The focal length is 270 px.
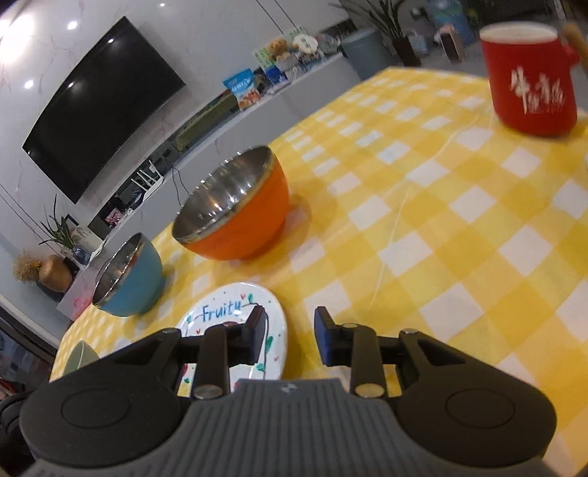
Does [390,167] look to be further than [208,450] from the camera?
Yes

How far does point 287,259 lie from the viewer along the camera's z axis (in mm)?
235

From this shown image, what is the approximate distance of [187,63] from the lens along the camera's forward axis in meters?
1.312

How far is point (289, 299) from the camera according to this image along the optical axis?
20.3cm

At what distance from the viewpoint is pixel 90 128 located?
4.203 feet

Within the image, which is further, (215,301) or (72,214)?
(72,214)

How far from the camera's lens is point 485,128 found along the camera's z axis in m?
0.189

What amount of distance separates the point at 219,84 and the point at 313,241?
64.44 inches

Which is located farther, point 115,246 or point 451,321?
point 115,246

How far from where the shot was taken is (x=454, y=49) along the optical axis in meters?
1.061

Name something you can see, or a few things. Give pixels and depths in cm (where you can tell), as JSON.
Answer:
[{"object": "Fruity plate", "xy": [228, 319]}, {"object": "TV", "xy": [99, 106], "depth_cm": 122.4}, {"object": "red mug", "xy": [529, 76]}, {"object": "orange bowl", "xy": [235, 209], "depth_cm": 20.3}]

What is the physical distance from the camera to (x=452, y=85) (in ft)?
0.872

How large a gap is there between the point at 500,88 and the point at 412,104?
15.3 centimetres

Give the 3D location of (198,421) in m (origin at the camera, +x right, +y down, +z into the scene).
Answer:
(-0.018, 0.035, 0.044)

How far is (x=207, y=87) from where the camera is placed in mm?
1441

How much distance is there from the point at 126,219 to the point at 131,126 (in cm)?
61.0

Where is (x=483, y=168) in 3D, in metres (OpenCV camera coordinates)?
(0.150, -0.060, 0.168)

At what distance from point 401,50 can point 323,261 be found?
70.41 inches
